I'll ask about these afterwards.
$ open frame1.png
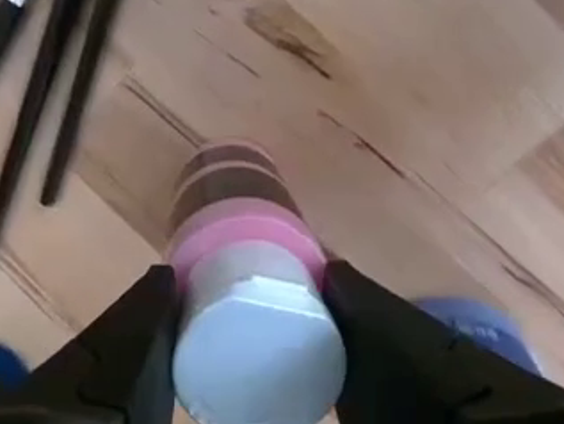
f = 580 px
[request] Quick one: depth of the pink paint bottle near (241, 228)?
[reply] 10.7 cm.
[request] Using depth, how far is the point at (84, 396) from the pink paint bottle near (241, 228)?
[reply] 5.3 cm.
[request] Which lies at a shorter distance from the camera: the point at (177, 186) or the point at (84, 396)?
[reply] The point at (84, 396).
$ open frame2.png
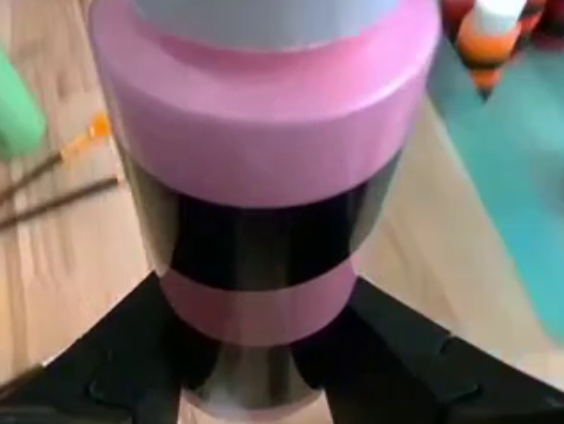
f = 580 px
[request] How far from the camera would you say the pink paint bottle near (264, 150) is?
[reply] 5.1 cm.
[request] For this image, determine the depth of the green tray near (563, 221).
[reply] 39.5 cm.
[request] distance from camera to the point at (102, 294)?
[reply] 37.8 cm.
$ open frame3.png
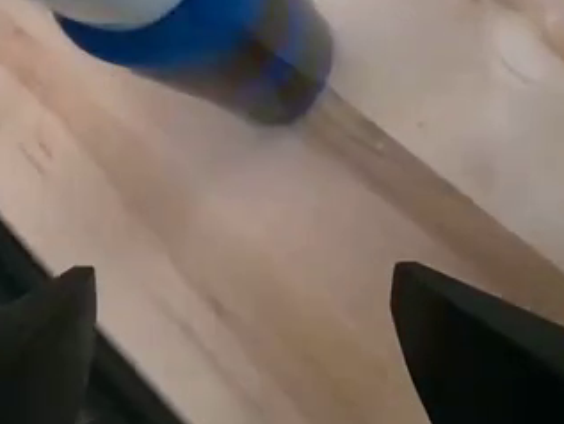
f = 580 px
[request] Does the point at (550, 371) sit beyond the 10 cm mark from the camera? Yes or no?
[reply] No.
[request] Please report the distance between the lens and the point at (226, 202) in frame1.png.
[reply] 11.8 cm.
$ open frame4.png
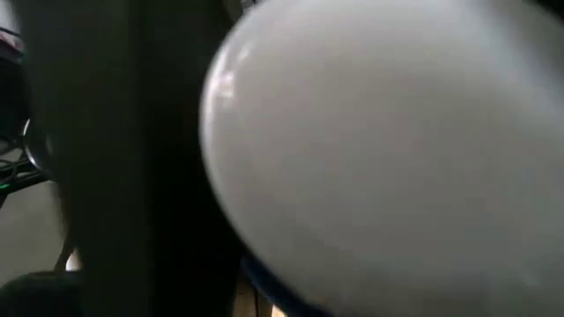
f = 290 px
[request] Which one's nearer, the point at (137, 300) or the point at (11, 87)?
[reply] The point at (137, 300).
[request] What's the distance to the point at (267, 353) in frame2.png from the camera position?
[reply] 8.2 cm.
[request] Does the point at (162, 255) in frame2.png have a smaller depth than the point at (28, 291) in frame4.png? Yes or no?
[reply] No.
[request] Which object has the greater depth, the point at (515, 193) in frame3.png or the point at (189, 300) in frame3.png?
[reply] The point at (189, 300) in frame3.png.
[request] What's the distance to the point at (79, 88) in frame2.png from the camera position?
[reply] 46.0 cm.
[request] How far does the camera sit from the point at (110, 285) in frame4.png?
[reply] 3.5 cm.
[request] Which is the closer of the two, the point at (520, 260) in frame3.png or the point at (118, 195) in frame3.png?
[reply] The point at (520, 260) in frame3.png.
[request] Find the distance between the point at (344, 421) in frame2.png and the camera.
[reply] 9.0 cm.
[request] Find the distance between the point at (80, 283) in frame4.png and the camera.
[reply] 3.5 cm.
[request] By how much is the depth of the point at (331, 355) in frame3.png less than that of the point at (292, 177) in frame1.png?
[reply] 2.8 cm.
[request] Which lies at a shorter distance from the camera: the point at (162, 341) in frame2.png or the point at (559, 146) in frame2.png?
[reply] The point at (162, 341) in frame2.png.
